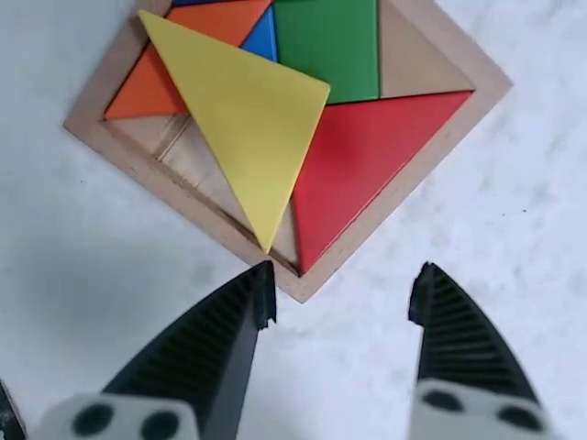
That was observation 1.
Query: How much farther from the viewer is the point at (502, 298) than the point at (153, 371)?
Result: 10.3 centimetres
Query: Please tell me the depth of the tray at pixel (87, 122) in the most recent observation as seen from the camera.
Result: 16.3 centimetres
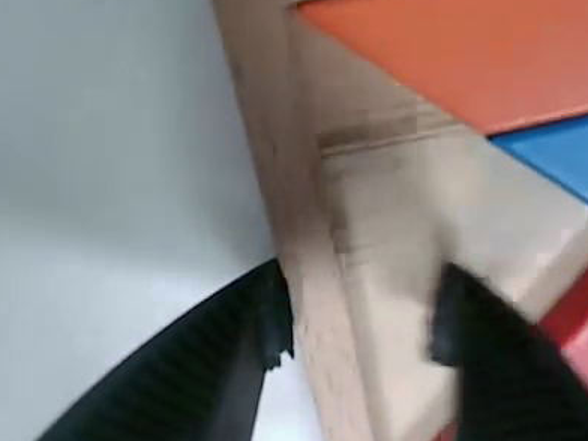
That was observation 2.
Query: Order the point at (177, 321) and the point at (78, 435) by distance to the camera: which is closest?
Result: the point at (78, 435)
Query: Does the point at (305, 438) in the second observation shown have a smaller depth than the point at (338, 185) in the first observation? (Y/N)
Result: Y
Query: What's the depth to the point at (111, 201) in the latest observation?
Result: 11.7 centimetres
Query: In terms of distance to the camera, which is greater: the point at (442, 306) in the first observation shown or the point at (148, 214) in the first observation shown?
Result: the point at (148, 214) in the first observation shown
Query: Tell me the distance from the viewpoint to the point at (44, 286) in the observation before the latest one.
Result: 19.4 centimetres
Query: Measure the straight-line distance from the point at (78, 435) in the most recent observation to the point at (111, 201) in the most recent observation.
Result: 4.2 centimetres
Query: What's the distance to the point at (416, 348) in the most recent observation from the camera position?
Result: 13.3 centimetres
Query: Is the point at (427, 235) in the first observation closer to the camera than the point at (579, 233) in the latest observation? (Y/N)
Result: N
